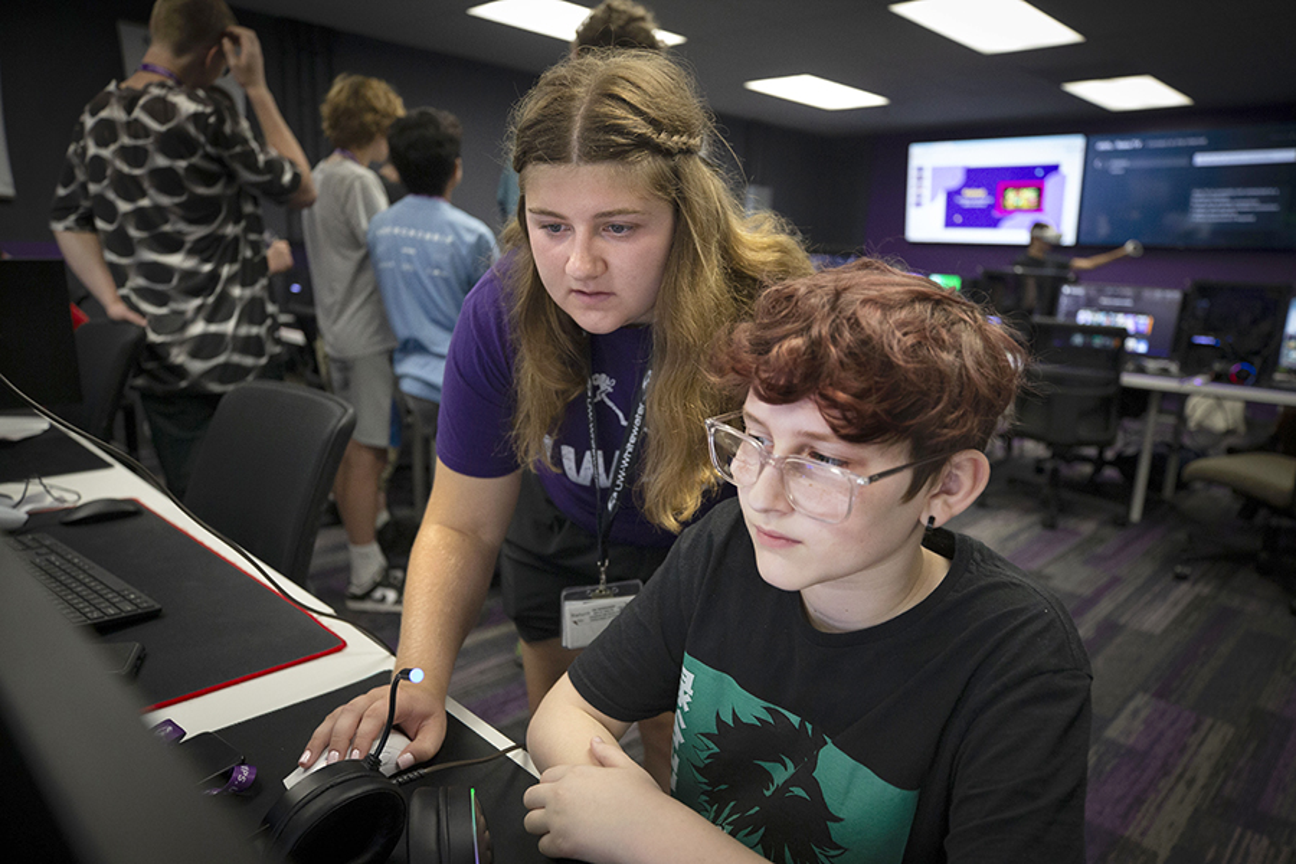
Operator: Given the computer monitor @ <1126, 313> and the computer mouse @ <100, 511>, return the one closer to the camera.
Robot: The computer mouse is closest.
